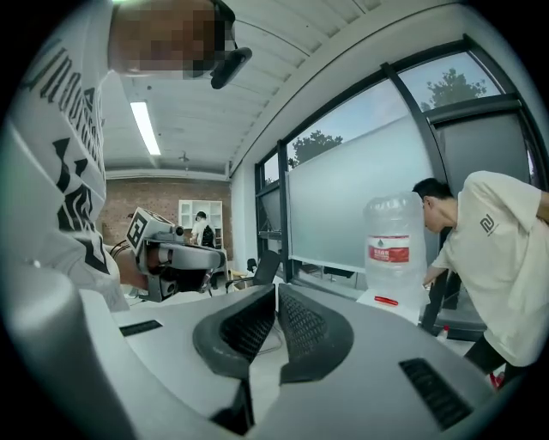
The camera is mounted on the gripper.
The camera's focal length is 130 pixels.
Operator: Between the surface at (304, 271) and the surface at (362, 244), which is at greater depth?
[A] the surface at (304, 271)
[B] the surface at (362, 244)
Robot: A
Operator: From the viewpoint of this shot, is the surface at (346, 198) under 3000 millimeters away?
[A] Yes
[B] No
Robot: A
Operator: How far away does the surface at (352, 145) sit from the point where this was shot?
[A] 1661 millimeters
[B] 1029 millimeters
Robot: B
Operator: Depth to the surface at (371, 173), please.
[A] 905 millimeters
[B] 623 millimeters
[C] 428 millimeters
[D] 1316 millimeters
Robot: A
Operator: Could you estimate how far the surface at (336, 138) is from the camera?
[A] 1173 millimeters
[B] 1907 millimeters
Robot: A
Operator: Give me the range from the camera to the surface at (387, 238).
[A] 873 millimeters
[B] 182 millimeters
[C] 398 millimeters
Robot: C
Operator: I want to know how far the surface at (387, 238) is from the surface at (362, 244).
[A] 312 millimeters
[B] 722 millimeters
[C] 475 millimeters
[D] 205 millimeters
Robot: B
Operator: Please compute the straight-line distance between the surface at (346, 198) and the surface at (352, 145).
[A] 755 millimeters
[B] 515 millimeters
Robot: B
